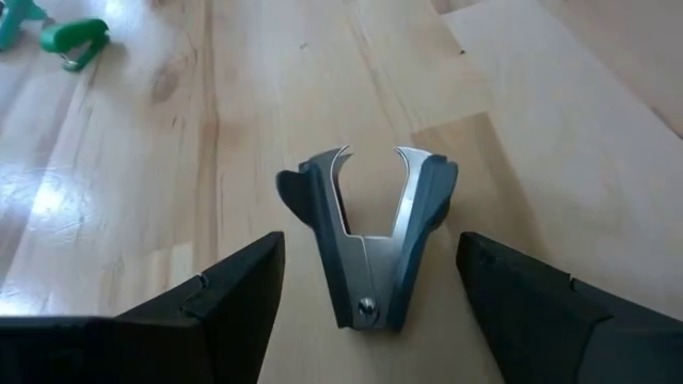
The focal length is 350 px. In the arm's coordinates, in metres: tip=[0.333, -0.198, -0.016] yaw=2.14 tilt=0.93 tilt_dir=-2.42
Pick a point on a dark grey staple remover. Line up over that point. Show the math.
Dark grey staple remover: pixel (367, 240)
Where the gripper would land: (376, 255)
Offset right in the image ≈ 0.000 m
Offset up in the image ≈ -0.006 m (measured parallel to the ground, though from here the point appears above the landing spot)
Image right, in the arm's axes = (cos(yaw), sin(yaw)) = (cos(2.14), sin(2.14)) = (-0.539, 0.842)
Image up, in the arm's axes = (-sin(yaw), cos(yaw)) = (-0.842, -0.539)
Move = offset right × image right + offset up × image up = 0.000 × (-0.539, 0.842) + (-0.006) × (-0.842, -0.539) = (0.005, 0.003) m
Goal = tip + move = (0.333, -0.198) + (0.005, 0.003) = (0.338, -0.195) m
Length of the move = √(0.005² + 0.003²) = 0.006 m
Lined up before moving (within 0.02 m)? 0.006 < 0.02, so yes
